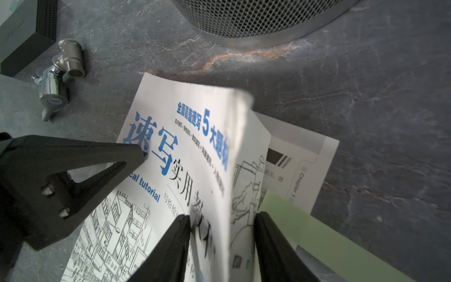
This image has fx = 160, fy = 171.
### When pixel columns are numbered from the right, which object has the smaller column index, the pale green sticky note at (376, 270) or the tap at (68, 61)?
the pale green sticky note

### Should the camera swing right or left to bring the pale green sticky note at (376, 270) toward the centre of the view?
right

### If the photo is revealed on screen with a downward wipe, which of the tap at (68, 61) or the pale green sticky note at (376, 270) shows up first?
the tap

### Does dragging the tap at (68, 61) leftward take it away from the middle of the image?
yes

